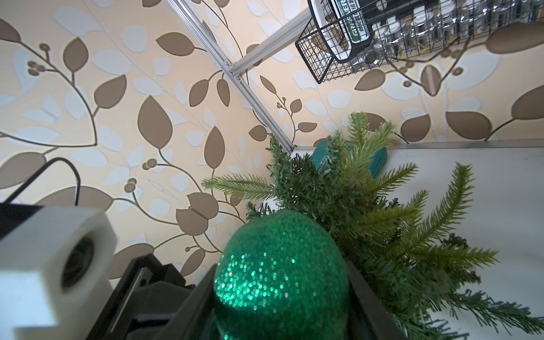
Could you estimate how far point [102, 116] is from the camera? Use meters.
0.531 meters
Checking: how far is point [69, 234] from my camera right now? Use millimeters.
85 millimeters
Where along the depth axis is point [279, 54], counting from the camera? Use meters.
0.580 meters
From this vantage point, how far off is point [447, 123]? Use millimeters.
468 millimeters
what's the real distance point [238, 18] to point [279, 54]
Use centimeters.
15.3 centimeters
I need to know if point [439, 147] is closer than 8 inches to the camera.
no
